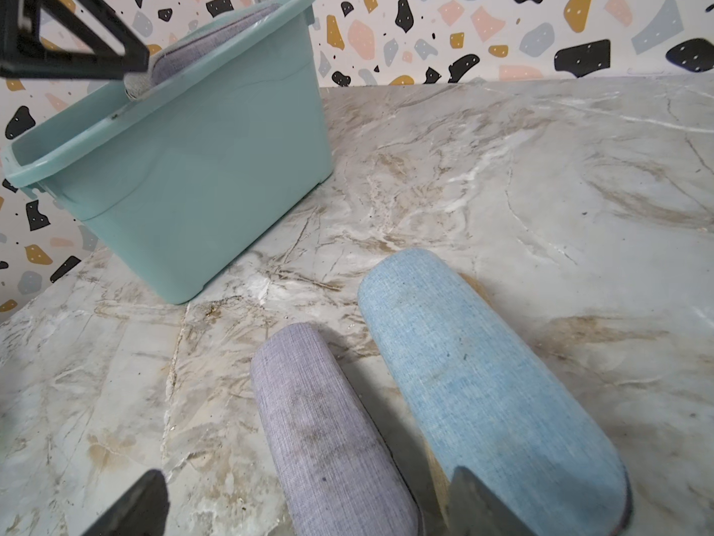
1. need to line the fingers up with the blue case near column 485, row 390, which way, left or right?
From the hand's current position, the blue case near column 485, row 390 is to the right.
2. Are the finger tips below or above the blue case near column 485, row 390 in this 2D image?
In the 2D image, the finger tips are below the blue case near column 485, row 390.
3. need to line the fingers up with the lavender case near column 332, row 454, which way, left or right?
From the hand's current position, the lavender case near column 332, row 454 is to the right.
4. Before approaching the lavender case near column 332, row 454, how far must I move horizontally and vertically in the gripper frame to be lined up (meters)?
The sideways and vertical offset from the gripper's axis to the lavender case near column 332, row 454 is 0.013 m to the right and 0.065 m down.
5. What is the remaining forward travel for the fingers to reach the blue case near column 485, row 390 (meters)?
Counting only the direction the gripper points, the blue case near column 485, row 390 is ahead of the jaw tips by 0.052 m.
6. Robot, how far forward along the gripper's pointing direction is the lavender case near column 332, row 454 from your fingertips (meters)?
Moving straight along its axis, the tool tip reaches the level of the lavender case near column 332, row 454 after 0.063 m.
